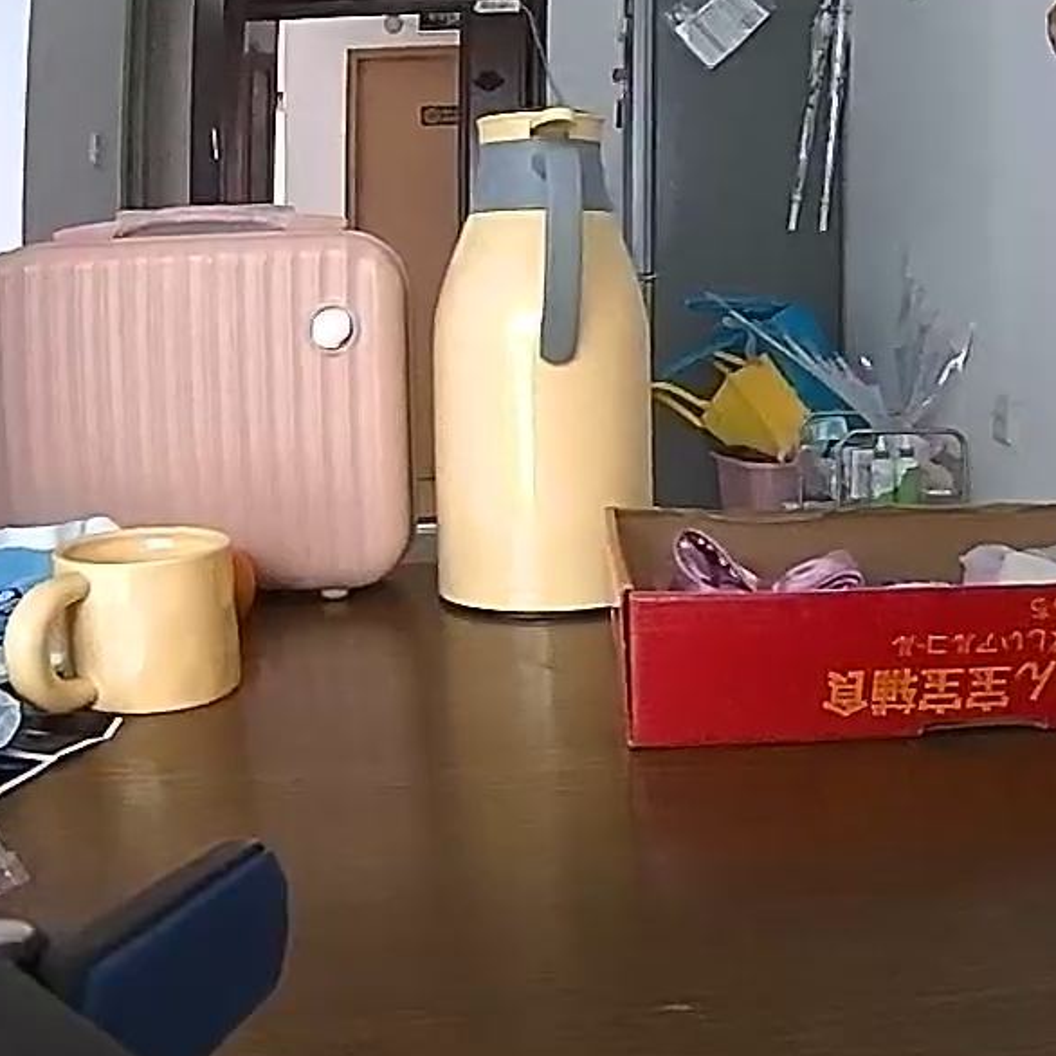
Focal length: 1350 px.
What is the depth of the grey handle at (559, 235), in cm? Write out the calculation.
Real size ≈ 12.8 cm
Edges: (556, 138), (564, 362)
Size in pixels = √((564 - 556)² + (362 - 138)²) = 224 px
Depth = focal length × real size / size in pixels = 1350 × 12.8 / 224 = 77.1 cm
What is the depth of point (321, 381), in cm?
80.0
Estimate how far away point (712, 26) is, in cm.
323.5
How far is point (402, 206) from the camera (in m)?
5.092
